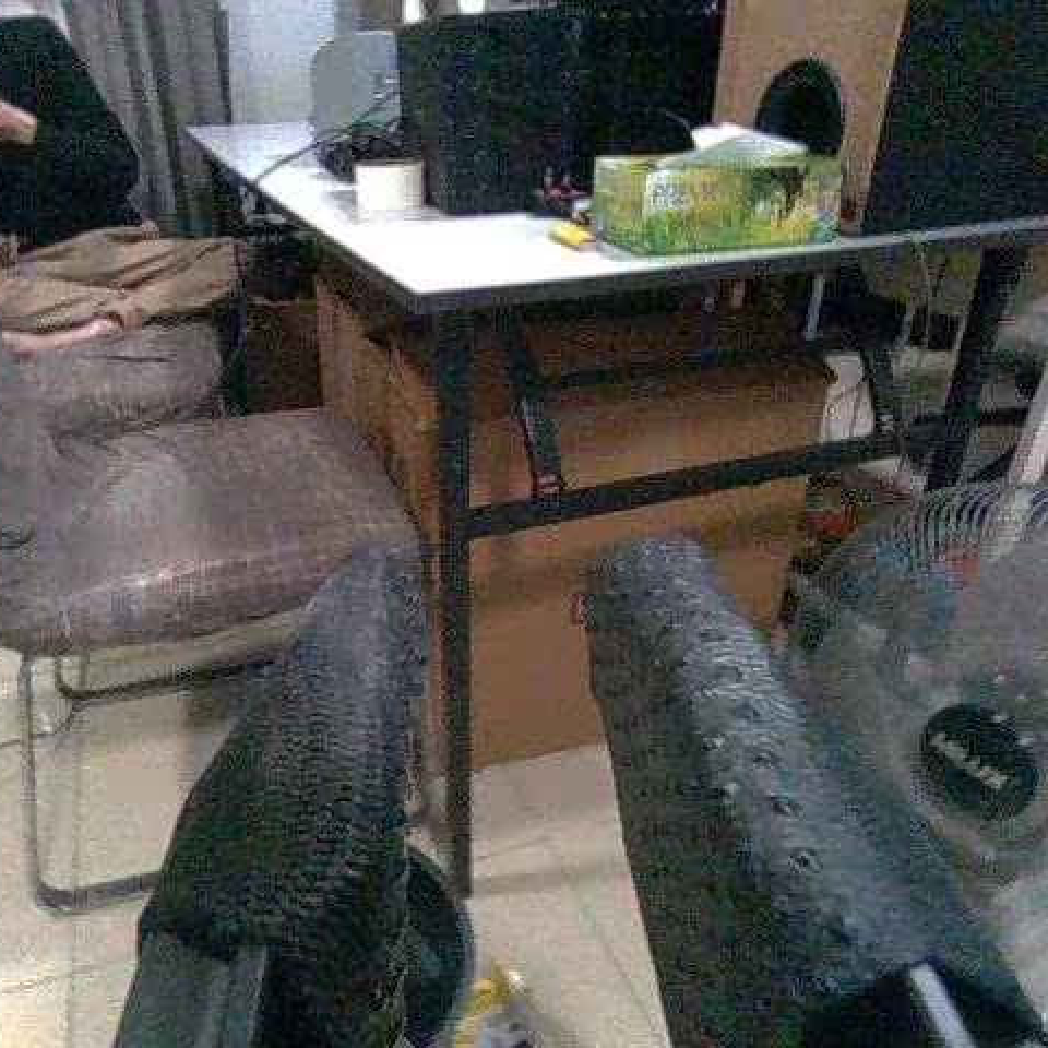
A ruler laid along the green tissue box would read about 20.5 centimetres.
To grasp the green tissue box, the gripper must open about 8.4 centimetres.
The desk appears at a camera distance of 75.8 centimetres.
